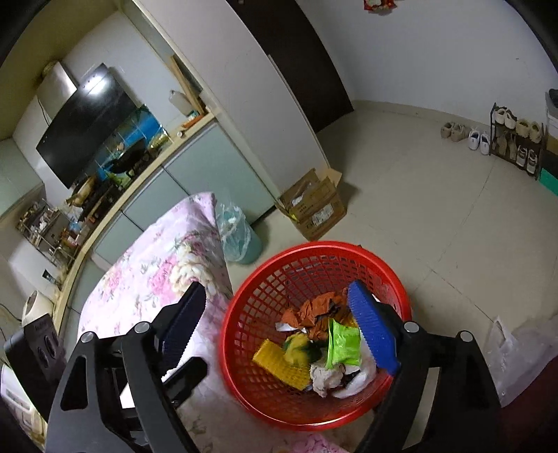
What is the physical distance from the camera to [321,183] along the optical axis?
995 mm

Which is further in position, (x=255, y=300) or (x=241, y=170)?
(x=241, y=170)

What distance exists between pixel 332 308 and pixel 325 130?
2013 mm

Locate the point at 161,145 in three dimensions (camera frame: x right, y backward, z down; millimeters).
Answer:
(-833, -1309, -604)

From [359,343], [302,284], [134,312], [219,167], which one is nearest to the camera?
[359,343]

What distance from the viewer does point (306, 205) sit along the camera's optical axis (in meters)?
1.010

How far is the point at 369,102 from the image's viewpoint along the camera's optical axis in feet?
5.683

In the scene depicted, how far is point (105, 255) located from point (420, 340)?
1.516 m

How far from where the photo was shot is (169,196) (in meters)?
1.092

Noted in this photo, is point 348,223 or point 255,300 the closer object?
point 255,300

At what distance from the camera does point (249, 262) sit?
121.4cm

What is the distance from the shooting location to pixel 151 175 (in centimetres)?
99.9

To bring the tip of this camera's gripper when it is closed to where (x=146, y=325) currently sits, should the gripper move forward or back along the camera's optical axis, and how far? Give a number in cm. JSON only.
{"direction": "back", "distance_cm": 6.0}

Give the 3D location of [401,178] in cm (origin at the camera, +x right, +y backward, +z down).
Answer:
(72.9, -107.7, -29.6)

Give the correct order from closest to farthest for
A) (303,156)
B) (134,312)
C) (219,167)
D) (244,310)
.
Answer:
(244,310)
(134,312)
(303,156)
(219,167)

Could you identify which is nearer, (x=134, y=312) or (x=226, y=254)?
(x=134, y=312)

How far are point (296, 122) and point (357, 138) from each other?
2.850ft

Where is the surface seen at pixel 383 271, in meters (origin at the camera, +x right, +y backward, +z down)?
(0.101, -0.184, 0.041)

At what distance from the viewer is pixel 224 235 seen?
1091mm

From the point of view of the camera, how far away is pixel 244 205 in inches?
52.91

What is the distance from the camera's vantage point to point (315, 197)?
3.298 ft

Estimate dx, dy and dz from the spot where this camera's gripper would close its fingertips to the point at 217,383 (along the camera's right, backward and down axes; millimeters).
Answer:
(-64, -47, 125)

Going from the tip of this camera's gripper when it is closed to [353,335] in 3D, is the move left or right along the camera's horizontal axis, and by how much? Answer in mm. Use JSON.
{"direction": "right", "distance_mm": 84}

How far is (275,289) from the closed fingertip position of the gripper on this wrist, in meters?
0.151

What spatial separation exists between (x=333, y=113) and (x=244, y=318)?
220.8cm

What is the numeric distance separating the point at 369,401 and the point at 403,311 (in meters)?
0.084

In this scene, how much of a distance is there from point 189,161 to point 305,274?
3.373ft
